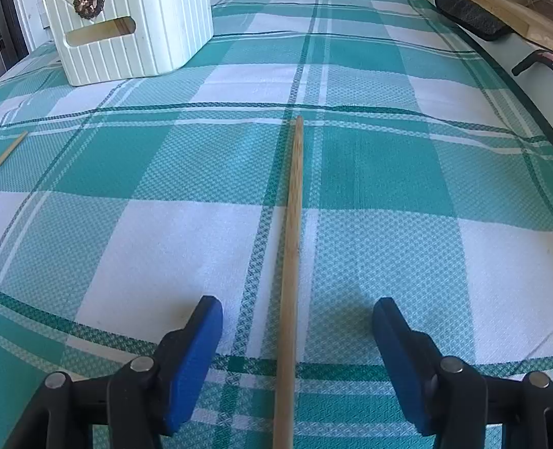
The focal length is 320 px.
Please determine whether the spot at pixel (499, 439) is closer to the camera than the spot at pixel (358, 17). True or false? true
What's the camera's distance to the spot at pixel (514, 71)? 20.5 cm
Need depth of the spot at pixel (526, 15) from the camera. 24.6 cm
Distance from the spot at pixel (526, 15) to the spot at pixel (514, 71)? 18.1 cm
How far does the camera sit from the spot at pixel (54, 348)? 11.0 cm
Tell me how far into the scene the spot at pixel (281, 183) sits, measured from the camera. 16.6 cm
Give me the depth of the spot at pixel (344, 259). 13.6 cm
Estimate the true distance between the spot at pixel (281, 183) and the spot at pixel (54, 348). 14.4 cm
